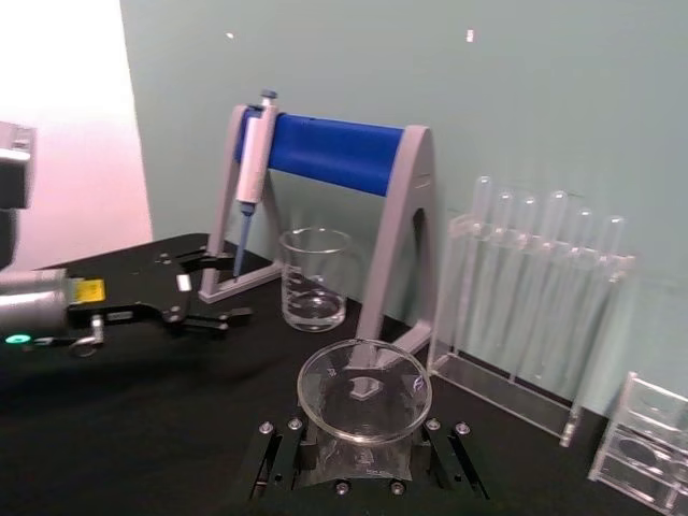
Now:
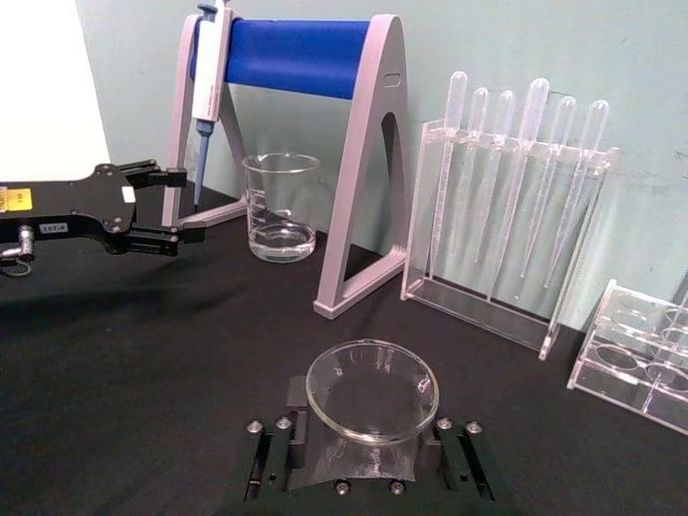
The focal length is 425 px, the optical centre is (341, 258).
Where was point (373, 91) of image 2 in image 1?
[405, 193]
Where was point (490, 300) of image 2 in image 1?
[513, 380]
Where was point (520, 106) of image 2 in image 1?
[541, 211]
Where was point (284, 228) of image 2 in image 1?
[316, 297]
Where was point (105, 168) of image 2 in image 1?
[163, 256]
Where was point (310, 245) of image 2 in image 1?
[340, 315]
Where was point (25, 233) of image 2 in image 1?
[97, 322]
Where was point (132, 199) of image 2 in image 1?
[187, 287]
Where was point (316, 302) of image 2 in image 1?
hidden
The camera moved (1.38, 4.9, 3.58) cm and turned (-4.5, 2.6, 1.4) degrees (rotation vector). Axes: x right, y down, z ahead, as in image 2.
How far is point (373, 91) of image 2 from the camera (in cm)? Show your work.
Match in image 1: (405, 193)
Lens distortion: small
Corrected for the turn = (405, 193) rotated by (4.5, -2.6, -1.4) degrees = (384, 157)
Disparity in y = 157 - 91 = 66 px
Pixels from centre = 157 - 258 = -101 px
Depth = (focal length * move down - pixels from centre * move ahead) / disparity = (425 * 4.9 - (-101) * 3.58) / 66 = (2082.5 - (-361.58)) / 66 = 2444.08 / 66 = 37.0 cm
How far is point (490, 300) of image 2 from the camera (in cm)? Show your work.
Match in image 1: (513, 380)
Lens distortion: small
Corrected for the turn = (513, 380) rotated by (4.5, -2.6, -1.4) degrees = (490, 339)
Disparity in y = 339 - 300 = 39 px
Pixels from centre = 339 - 258 = 81 px
Depth = (focal length * move down - pixels from centre * move ahead) / disparity = (425 * 4.9 - 81 * 3.58) / 39 = (2082.5 - 289.98) / 39 = 1792.52 / 39 = 46.0 cm
